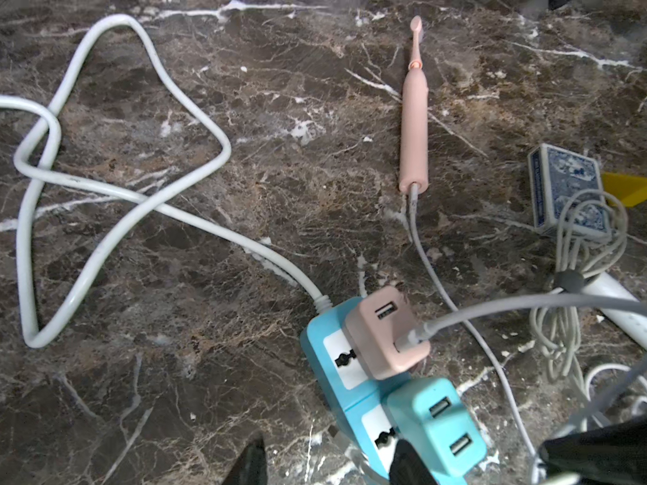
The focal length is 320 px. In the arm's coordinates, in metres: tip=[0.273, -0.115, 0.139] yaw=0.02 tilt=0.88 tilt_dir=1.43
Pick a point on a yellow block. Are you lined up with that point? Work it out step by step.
Yellow block: at (628, 187)
Going straight down, the gripper lands at: (286, 434)
Gap right in the picture ≈ 0.334 m
Gap up in the picture ≈ 0.207 m
Picture right, in the arm's axes = (cos(yaw), sin(yaw)) = (cos(0.02), sin(0.02)) = (1.000, 0.020)
Picture up, in the arm's axes = (-sin(yaw), cos(yaw)) = (-0.020, 1.000)
Move = gap right × picture right + gap up × picture up = 0.334 × (1.000, 0.020) + 0.207 × (-0.020, 1.000) = (0.330, 0.214) m
New position = tip + move = (0.273, -0.115) + (0.330, 0.214) = (0.603, 0.099) m
Distance to move = √(0.330² + 0.214²) = 0.393 m
Lined up (within 0.02 m)? 0.393 ≥ 0.02, so no
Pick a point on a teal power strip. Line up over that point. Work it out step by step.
Teal power strip: at (357, 394)
Going straight down, the gripper lands at: (286, 434)
Gap right in the picture ≈ 0.039 m
Gap up in the picture ≈ 0.022 m
Picture right, in the arm's axes = (cos(yaw), sin(yaw)) = (cos(0.02), sin(0.02)) = (1.000, 0.020)
Picture up, in the arm's axes = (-sin(yaw), cos(yaw)) = (-0.020, 1.000)
Move = gap right × picture right + gap up × picture up = 0.039 × (1.000, 0.020) + 0.022 × (-0.020, 1.000) = (0.039, 0.023) m
New position = tip + move = (0.273, -0.115) + (0.039, 0.023) = (0.312, -0.092) m
Distance to move = √(0.039² + 0.023²) = 0.045 m
Lined up before moving (within 0.02 m)? 0.045 ≥ 0.02, so no
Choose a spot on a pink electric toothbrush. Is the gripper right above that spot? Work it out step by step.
Pink electric toothbrush: at (414, 122)
Going straight down, the gripper lands at: (286, 434)
Gap right in the picture ≈ 0.108 m
Gap up in the picture ≈ 0.248 m
Picture right, in the arm's axes = (cos(yaw), sin(yaw)) = (cos(0.02), sin(0.02)) = (1.000, 0.020)
Picture up, in the arm's axes = (-sin(yaw), cos(yaw)) = (-0.020, 1.000)
Move = gap right × picture right + gap up × picture up = 0.108 × (1.000, 0.020) + 0.248 × (-0.020, 1.000) = (0.103, 0.250) m
New position = tip + move = (0.273, -0.115) + (0.103, 0.250) = (0.376, 0.135) m
Distance to move = √(0.103² + 0.250²) = 0.270 m
Lined up (within 0.02 m)? 0.270 ≥ 0.02, so no
